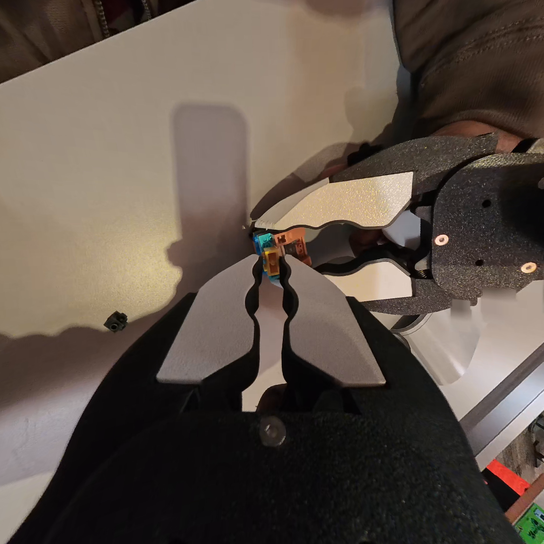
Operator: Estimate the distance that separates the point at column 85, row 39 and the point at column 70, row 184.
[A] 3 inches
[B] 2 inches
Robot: [A]
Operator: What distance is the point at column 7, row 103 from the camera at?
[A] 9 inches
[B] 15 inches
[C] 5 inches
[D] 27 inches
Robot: [C]
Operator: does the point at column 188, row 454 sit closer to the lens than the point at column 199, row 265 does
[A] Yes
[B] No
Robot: [A]
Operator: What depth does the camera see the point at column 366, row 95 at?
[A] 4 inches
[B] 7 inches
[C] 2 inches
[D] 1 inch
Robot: [B]
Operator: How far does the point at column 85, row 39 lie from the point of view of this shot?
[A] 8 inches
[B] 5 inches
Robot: [B]
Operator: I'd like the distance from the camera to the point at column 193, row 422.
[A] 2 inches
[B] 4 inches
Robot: [A]
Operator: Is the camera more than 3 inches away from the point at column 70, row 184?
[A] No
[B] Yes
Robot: [B]
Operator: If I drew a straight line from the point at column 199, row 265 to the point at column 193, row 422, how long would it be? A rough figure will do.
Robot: 5 inches
